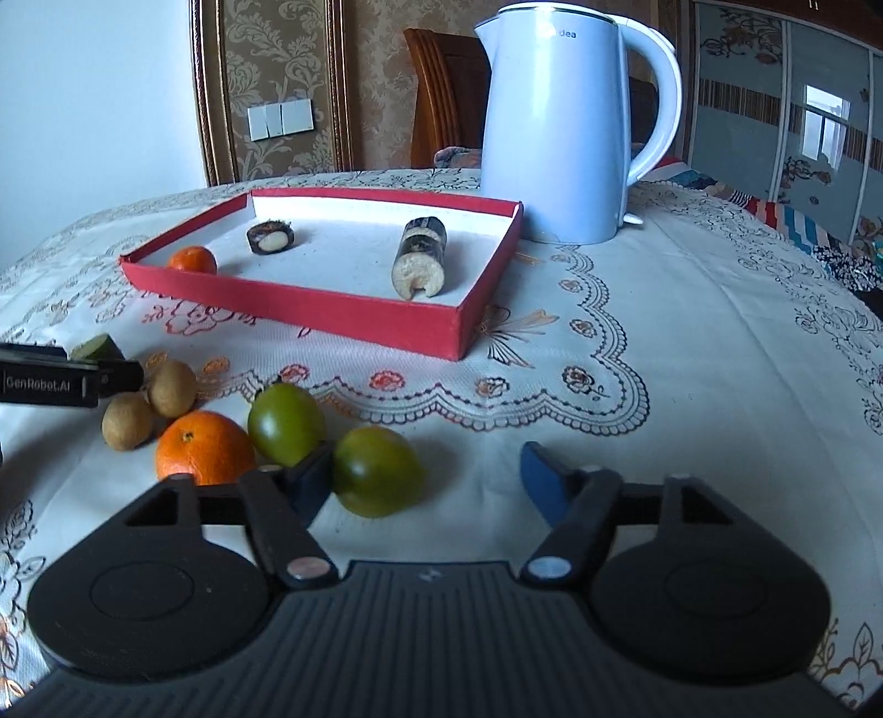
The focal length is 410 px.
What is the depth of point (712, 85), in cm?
219.9
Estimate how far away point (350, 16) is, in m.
0.868
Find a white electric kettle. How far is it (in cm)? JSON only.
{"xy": [556, 151], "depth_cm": 32.4}
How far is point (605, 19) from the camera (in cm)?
25.0
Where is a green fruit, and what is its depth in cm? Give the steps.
Location: (378, 472)
Opposite edges: (334, 491), (414, 451)
Size in pixels = √((414 - 334)² + (491 - 451)²) = 89 px
True size ≈ 2.8 cm
Depth = focal length · true size / size in pixels = 410 · 2.8 / 89 = 12.9 cm
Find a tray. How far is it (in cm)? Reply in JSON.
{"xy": [326, 268], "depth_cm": 31.5}
